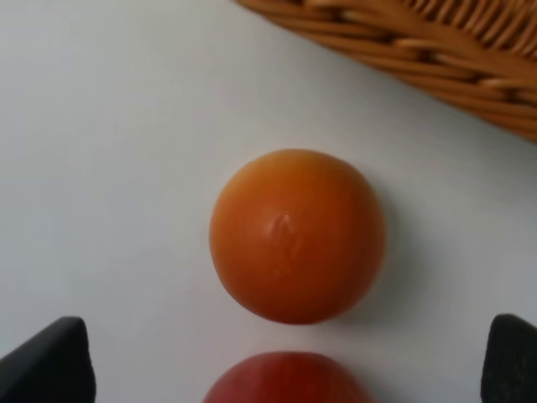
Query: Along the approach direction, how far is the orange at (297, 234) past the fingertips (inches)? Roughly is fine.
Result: approximately 2 in
